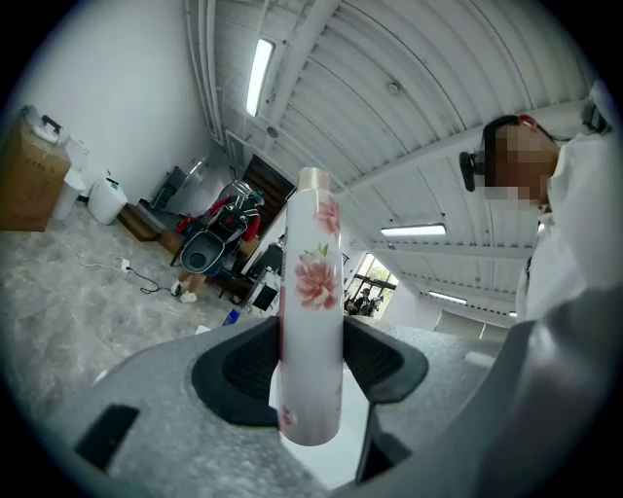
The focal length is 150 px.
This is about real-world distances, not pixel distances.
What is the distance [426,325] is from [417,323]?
0.388 m

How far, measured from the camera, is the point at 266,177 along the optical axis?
11.522 ft

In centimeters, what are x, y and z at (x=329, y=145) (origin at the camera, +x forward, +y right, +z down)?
(204.0, 28.6, -156.4)

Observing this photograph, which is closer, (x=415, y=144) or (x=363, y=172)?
(x=415, y=144)

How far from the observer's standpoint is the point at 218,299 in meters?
2.090

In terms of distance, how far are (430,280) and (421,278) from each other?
32.4 cm

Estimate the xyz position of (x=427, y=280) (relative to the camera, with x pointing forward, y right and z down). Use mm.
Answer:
(3873, 3684, 1133)

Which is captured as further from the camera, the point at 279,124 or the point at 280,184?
the point at 280,184

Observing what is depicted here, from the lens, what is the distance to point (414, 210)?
2163 millimetres

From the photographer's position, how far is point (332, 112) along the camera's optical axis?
1.497 metres

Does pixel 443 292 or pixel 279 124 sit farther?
pixel 443 292

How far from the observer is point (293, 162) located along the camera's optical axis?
2945mm

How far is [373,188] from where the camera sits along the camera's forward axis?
7.659 feet

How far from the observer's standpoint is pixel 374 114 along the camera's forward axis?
49.51 inches

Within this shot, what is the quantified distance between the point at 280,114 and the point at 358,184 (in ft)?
5.467

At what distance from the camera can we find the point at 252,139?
8.867 ft

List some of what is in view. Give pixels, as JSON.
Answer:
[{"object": "bottle", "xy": [312, 302]}]

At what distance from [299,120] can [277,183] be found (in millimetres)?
1896
